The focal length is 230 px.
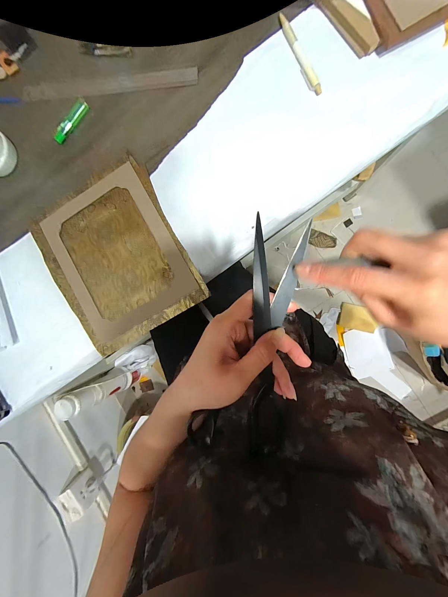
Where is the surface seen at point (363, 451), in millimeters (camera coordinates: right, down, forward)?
(115, 126, 190)

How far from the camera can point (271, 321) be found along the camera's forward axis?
21.7 centimetres

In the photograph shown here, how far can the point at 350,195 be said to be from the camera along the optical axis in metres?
0.990

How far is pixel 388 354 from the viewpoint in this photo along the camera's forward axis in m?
0.979

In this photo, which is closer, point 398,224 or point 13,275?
point 13,275

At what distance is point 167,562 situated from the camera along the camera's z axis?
0.580 ft

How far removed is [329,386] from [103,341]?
1.177 feet

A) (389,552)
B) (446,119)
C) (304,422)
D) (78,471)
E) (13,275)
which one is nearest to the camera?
(389,552)

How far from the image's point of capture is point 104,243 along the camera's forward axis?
1.317 feet

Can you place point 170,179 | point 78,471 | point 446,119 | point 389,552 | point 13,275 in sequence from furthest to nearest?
1. point 446,119
2. point 78,471
3. point 13,275
4. point 170,179
5. point 389,552

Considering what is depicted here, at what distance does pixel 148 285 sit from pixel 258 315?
0.793ft

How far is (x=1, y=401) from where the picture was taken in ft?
1.392

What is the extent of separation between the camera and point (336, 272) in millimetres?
177

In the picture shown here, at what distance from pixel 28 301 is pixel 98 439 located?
71.6cm

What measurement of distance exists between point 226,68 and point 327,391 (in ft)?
1.620

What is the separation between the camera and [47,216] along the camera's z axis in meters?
0.415

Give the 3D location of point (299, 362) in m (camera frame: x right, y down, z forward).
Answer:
(0.073, 0.062, 0.222)

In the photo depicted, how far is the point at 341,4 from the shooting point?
13.08 inches

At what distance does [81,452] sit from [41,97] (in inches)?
38.29

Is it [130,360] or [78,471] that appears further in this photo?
[130,360]

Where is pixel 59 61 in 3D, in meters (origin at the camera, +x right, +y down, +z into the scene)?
(-0.294, -0.424, 0.413)

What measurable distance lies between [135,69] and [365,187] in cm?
97.8

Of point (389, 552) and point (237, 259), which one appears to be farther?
point (237, 259)
